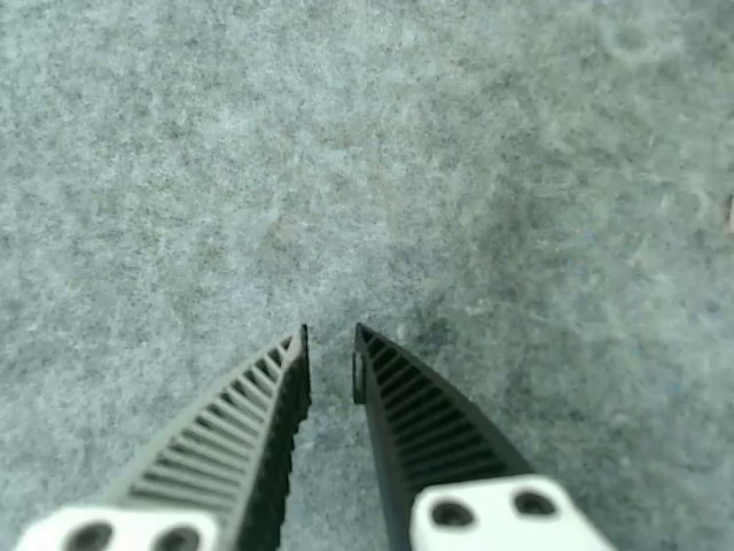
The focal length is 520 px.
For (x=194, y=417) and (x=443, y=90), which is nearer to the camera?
(x=194, y=417)

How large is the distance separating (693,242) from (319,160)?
11.0 cm

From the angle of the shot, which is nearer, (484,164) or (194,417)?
(194,417)

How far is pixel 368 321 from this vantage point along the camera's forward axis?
14.5cm

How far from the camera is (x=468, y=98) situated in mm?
158

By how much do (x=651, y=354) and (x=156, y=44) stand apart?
17.0 cm

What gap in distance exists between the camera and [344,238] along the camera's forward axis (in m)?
0.150

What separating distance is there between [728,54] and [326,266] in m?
0.141

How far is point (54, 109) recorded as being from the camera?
0.511 ft

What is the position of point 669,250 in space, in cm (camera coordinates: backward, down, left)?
(-14.9, -0.5, -8.9)

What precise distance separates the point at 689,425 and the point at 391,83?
127 mm

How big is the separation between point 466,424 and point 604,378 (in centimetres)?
6.7

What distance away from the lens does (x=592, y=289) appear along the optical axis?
5.78 inches

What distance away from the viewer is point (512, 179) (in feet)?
0.502

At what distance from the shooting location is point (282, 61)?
0.160 meters

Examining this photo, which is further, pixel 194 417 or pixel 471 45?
pixel 471 45

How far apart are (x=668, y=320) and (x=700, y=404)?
0.024m

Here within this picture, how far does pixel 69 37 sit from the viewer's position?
0.160m

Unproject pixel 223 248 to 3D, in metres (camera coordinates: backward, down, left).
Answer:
(-0.149, -0.006, 0.038)

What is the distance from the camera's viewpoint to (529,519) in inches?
2.86

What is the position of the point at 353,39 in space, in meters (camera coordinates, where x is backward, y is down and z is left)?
(-0.162, -0.071, 0.001)
